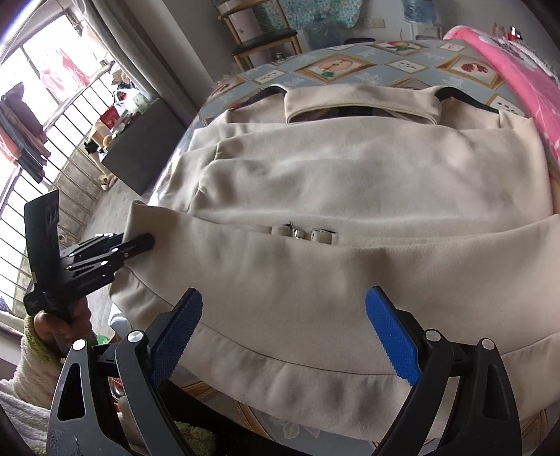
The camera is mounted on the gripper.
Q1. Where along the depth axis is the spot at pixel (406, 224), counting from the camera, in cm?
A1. It's about 14.4 centimeters away.

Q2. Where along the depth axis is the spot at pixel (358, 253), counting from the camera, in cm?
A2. It's about 14.0 centimeters away.

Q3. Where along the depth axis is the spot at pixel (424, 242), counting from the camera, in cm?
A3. It's about 13.2 centimeters away.

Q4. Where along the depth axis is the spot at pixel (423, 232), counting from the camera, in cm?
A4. It's about 13.6 centimeters away.

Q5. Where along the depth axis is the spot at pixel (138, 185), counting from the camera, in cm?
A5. It's about 127.5 centimeters away.

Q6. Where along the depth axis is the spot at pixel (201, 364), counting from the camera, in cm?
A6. It's about 14.4 centimeters away.

